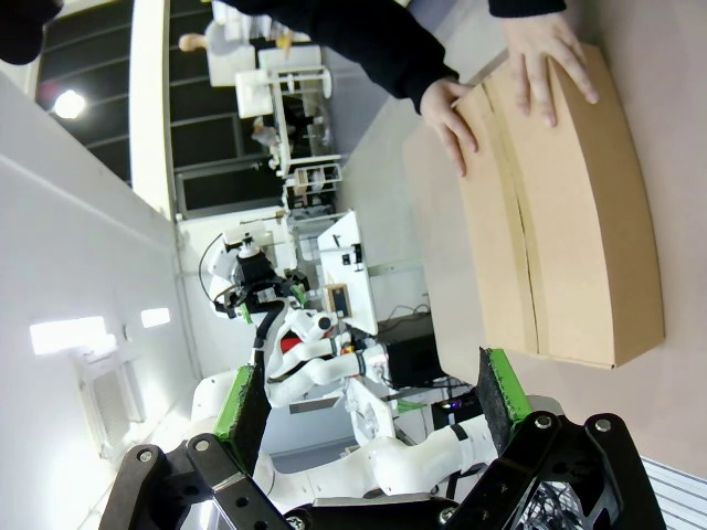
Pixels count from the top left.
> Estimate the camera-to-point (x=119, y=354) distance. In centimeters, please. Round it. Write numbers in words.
Two hundred ninety-four centimetres
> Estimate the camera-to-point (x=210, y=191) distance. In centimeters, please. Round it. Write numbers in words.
Five hundred nine centimetres
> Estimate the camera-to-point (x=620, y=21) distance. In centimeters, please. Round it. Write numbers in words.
Thirty-two centimetres
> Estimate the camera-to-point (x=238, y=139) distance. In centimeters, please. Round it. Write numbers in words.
Five hundred nine centimetres
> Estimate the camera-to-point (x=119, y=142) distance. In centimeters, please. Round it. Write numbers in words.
Four hundred forty-eight centimetres
